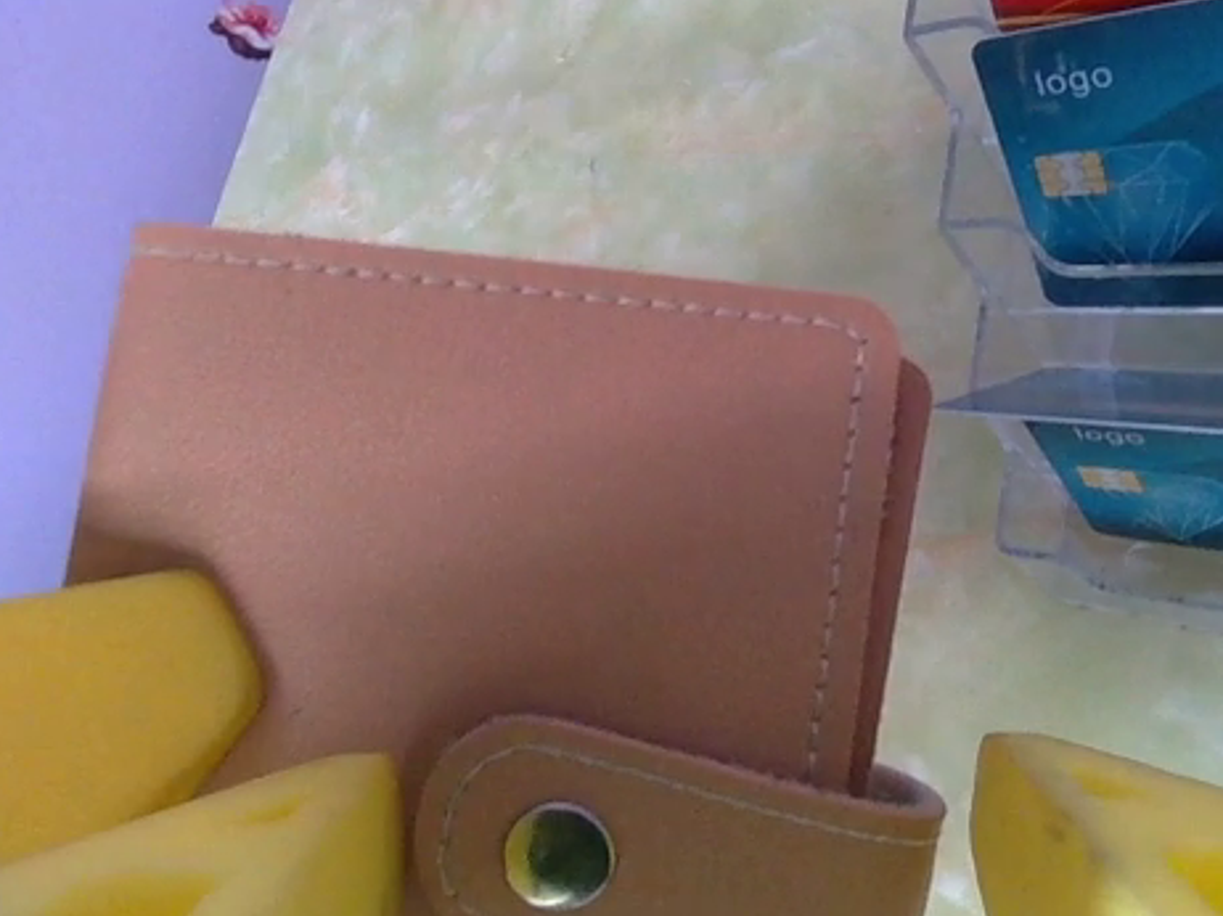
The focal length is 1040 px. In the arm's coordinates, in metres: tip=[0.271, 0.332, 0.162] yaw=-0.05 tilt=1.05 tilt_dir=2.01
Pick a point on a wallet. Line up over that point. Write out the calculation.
Wallet: at (549, 530)
Where the gripper would land: (686, 792)
Error right in the image ~ -0.002 m
Error up in the image ~ 0.022 m
Image right, in the arm's axes = (cos(yaw), sin(yaw)) = (cos(-0.05), sin(-0.05)) = (0.999, -0.050)
Image up, in the arm's axes = (-sin(yaw), cos(yaw)) = (0.050, 0.999)
Move = error right * image right + error up * image up = -0.002 * (0.999, -0.050) + 0.022 * (0.050, 0.999) = (-0.001, 0.022) m
Target = tip + move = (0.271, 0.332) + (-0.001, 0.022) = (0.270, 0.354) m
Length of the move = sqrt((-0.001)**2 + 0.022**2) = 0.022 m
Lined up to begin with (within 0.02 m)? 0.022 >= 0.02, so no
